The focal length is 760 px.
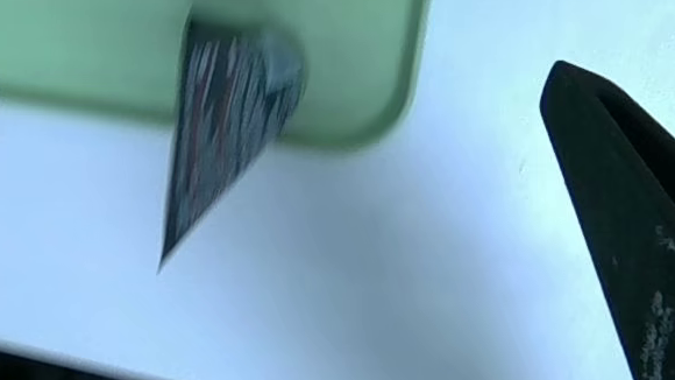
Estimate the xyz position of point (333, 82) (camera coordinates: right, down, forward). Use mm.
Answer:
(-3, -48, 339)

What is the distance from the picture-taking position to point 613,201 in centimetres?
11.5

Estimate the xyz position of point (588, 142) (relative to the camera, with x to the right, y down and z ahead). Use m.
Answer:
(0.037, -0.007, 0.123)

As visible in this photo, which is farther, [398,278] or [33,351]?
[33,351]

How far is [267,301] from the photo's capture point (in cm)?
37.2

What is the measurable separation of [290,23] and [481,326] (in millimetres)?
162

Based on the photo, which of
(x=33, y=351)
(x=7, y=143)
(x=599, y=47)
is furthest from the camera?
(x=33, y=351)

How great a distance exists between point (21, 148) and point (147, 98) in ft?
0.239

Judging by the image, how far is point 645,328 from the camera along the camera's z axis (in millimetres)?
108

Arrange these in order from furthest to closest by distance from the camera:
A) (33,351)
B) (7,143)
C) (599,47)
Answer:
(33,351) → (7,143) → (599,47)

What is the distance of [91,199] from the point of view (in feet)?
1.192

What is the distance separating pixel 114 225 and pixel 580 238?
0.698 feet

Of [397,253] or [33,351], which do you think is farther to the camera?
[33,351]

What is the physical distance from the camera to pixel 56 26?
1.112 feet

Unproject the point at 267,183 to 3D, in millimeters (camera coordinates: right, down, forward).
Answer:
(-34, -3, 355)

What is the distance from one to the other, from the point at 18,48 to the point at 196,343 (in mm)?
171

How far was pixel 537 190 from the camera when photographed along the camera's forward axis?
0.348 m

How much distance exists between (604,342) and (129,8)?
10.20 inches

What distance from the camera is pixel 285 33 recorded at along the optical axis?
334mm

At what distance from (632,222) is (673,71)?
0.806 ft

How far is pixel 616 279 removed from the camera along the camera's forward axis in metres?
0.115

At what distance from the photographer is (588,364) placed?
369 mm
